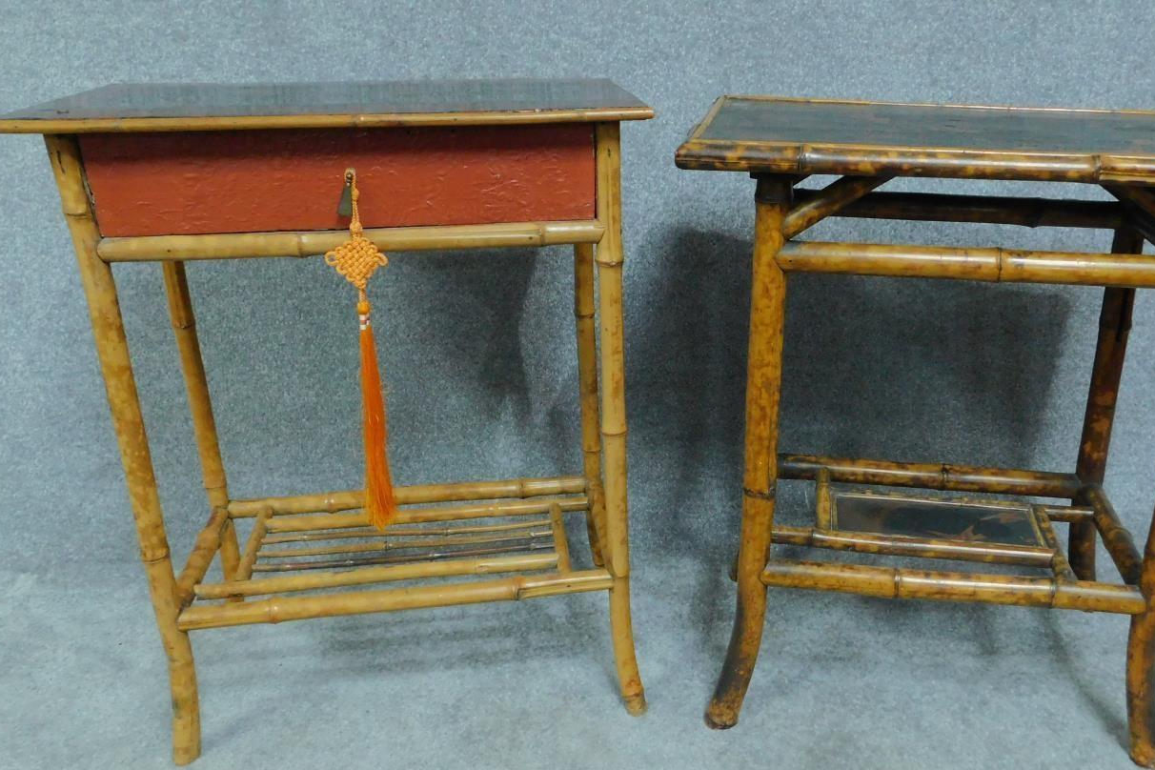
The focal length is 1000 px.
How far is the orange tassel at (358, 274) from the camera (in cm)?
104.6
